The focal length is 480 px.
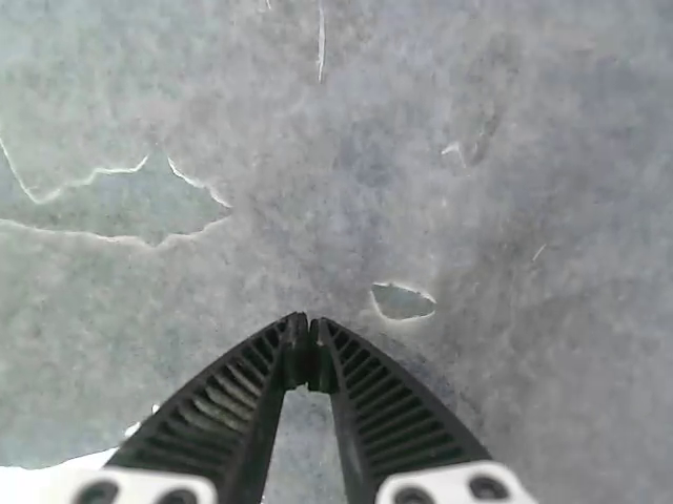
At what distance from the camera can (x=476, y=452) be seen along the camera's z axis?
3.27 inches

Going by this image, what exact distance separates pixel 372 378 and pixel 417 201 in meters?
0.056

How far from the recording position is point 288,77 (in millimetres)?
145

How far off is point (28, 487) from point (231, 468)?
9.8 centimetres

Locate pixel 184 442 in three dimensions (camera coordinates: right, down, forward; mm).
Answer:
(-26, 35, 85)

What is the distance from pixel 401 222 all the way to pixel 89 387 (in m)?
0.102

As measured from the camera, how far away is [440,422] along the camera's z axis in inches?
3.55

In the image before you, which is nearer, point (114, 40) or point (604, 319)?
point (604, 319)

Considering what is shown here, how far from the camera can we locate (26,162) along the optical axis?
0.492 feet

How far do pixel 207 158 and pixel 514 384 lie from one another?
0.109m

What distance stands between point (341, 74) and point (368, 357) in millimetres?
85

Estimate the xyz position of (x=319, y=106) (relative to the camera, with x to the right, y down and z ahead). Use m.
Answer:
(-0.003, -0.042, 0.143)

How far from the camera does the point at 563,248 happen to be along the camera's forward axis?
0.132m

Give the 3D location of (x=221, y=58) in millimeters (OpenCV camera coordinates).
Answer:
(-34, -58, 148)

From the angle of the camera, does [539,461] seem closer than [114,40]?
Yes

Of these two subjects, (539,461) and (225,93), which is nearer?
(539,461)

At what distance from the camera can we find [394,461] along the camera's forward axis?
0.269 feet

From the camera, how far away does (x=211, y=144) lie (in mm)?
145

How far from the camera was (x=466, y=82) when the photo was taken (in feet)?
0.460

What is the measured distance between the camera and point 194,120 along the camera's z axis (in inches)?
5.77

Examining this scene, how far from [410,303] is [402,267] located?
0.011 metres
